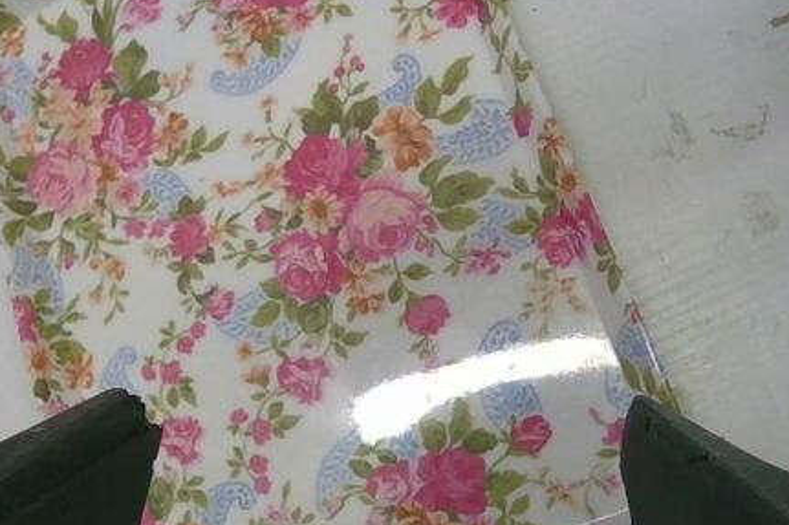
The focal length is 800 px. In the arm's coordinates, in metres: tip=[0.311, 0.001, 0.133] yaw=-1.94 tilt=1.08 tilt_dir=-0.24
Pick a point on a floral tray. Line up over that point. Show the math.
Floral tray: at (310, 257)
Spot straight below the gripper: (481, 434)
Offset right in the picture ≈ -0.063 m
Offset up in the picture ≈ 0.065 m
Picture right, in the arm's axes = (cos(yaw), sin(yaw)) = (cos(-1.94), sin(-1.94)) = (-0.361, -0.933)
Picture up, in the arm's axes = (-sin(yaw), cos(yaw)) = (0.933, -0.361)
Move = offset right · picture right + offset up · picture up = -0.063 · (-0.361, -0.933) + 0.065 · (0.933, -0.361) = (0.083, 0.035) m
Goal = tip + move = (0.311, 0.001) + (0.083, 0.035) = (0.394, 0.036) m
Length of the move = √(0.083² + 0.035²) = 0.090 m
Lined up before the move (within 0.02 m)? 0.090 ≥ 0.02, so no
